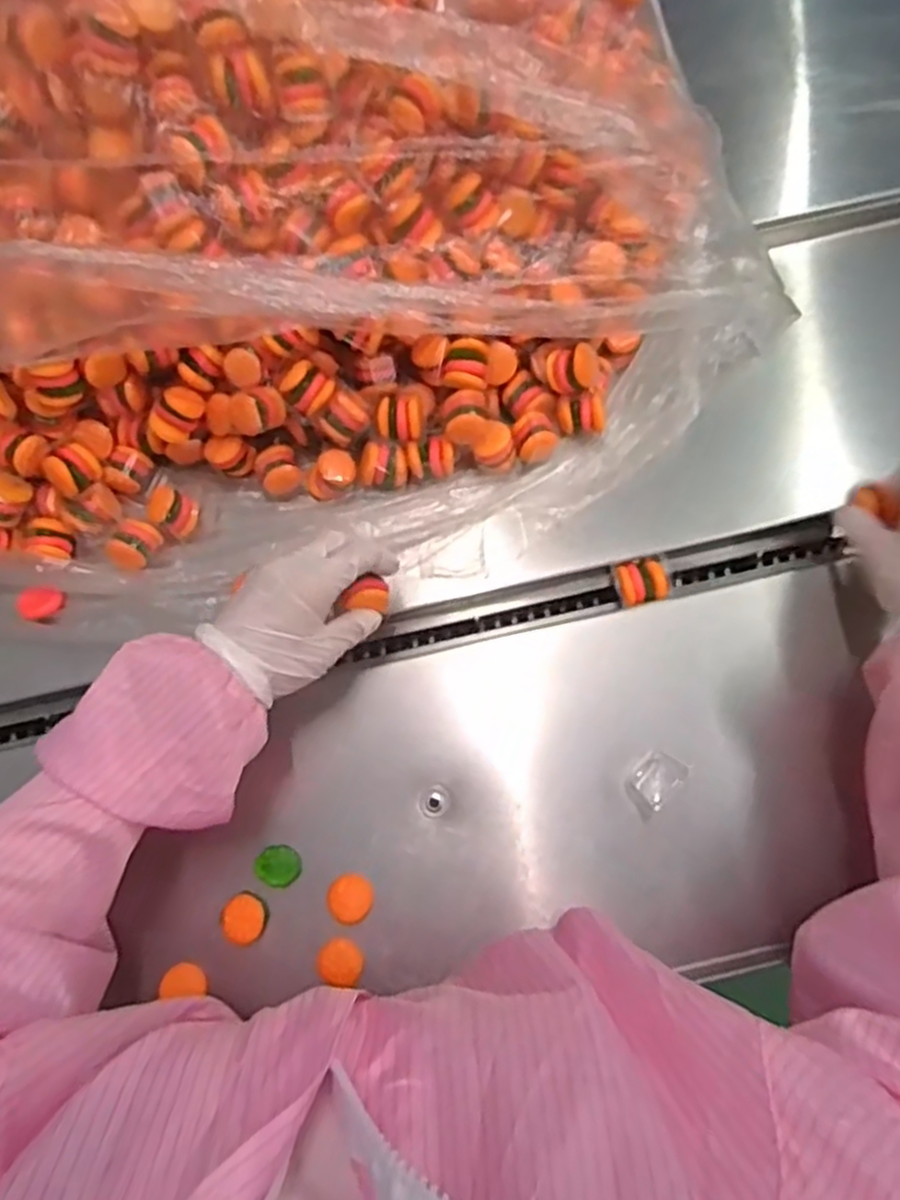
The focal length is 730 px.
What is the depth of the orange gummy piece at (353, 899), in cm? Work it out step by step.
Opposite edges: (350, 873), (350, 925)
Actual span ≈ 3.3 cm
Apparent span = 925 - 873 = 52 px
Depth = focal length · actual span / apparent span = 730 · 3.3 / 52 = 46.3 cm
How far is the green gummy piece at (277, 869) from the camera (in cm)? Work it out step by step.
Opposite edges: (253, 867), (302, 867)
Actual span ≈ 3.1 cm
Apparent span = 302 - 253 = 49 px
Depth = focal length · actual span / apparent span = 730 · 3.1 / 49 = 46.2 cm
